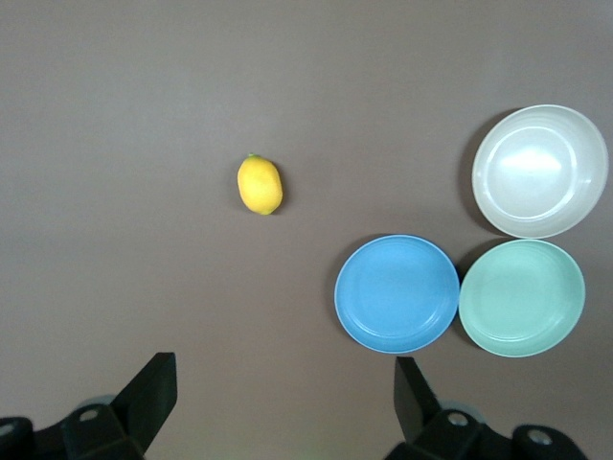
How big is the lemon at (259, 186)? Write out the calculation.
Actual span: about 9.1 cm
Edges: (253, 154), (265, 214)
Apparent span = sqrt((265 - 253)^2 + (214 - 154)^2) = 61 px
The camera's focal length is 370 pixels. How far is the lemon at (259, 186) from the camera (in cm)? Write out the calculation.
Depth = focal length * actual span / apparent span = 370 * 9.1 / 61 = 55.2 cm
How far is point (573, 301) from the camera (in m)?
0.591
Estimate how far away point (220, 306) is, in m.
0.626
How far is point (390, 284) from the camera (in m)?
0.607
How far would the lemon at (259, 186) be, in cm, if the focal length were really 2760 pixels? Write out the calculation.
Depth = focal length * actual span / apparent span = 2760 * 9.1 / 61 = 411.7 cm
